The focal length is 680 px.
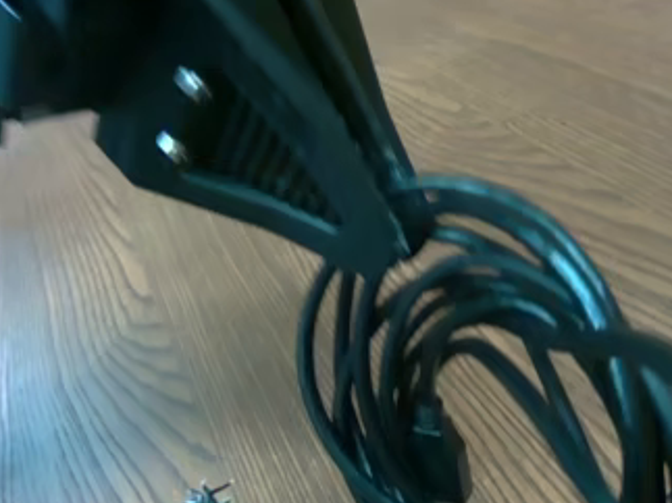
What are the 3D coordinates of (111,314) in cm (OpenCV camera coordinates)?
(-16.7, 4.9, 52.9)

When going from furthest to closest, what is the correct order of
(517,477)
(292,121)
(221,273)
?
(221,273)
(517,477)
(292,121)

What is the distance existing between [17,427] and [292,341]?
0.203 m

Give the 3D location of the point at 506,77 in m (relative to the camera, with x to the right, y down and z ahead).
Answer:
(0.142, -0.144, 0.556)

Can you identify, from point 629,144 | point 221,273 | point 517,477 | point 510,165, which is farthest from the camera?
point 221,273

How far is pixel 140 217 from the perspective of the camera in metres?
0.628

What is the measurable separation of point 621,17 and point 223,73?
50.4cm

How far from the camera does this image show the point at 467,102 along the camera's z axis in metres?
0.553

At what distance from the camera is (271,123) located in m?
0.159

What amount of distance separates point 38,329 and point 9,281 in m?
0.105

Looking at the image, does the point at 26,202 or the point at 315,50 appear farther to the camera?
the point at 26,202

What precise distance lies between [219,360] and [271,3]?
1.025ft

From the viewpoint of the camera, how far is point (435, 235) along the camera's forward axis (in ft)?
0.539

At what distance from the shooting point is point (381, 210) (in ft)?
0.515

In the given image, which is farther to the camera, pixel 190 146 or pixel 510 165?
pixel 510 165

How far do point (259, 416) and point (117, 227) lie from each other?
0.307 meters

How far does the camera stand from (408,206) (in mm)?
163

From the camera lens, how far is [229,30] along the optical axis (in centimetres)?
15.1

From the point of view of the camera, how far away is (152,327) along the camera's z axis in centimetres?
49.6

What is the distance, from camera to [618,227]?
0.381 meters

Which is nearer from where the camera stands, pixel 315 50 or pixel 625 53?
pixel 315 50

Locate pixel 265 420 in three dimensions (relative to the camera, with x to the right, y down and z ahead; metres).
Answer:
(-0.039, 0.096, 0.384)
